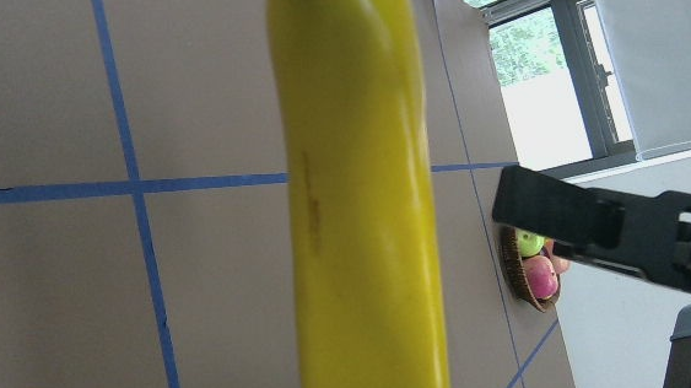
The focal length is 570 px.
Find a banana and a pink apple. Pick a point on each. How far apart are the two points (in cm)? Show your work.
Banana: pixel (344, 47), depth ~ 11.1 cm
Pink apple: pixel (540, 274), depth ~ 114.8 cm
Offset in the image plane ~ 45.8 cm
Depth offset = 114.8 - 11.1 = 103.7 cm
Total distance = sqrt(offset in the image plane**2 + depth offset**2) = sqrt(45.8**2 + 103.7**2) = 113.4 cm
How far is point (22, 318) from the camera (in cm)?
33.2
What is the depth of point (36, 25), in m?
0.383
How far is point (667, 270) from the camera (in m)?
0.208
